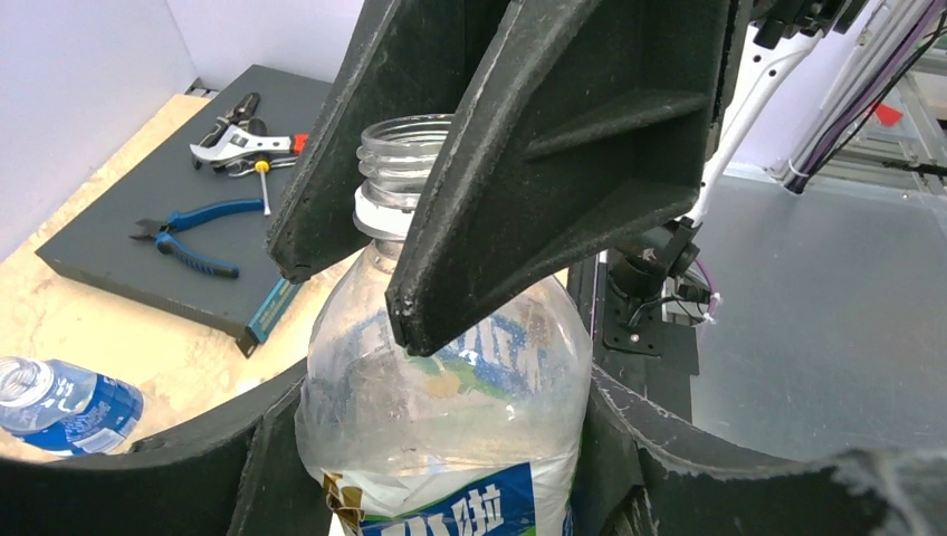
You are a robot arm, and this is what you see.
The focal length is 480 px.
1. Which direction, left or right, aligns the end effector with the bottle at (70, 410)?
left
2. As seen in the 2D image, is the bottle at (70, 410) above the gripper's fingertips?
no
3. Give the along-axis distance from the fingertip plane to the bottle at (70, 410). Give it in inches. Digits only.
2.7
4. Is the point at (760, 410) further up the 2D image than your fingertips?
no
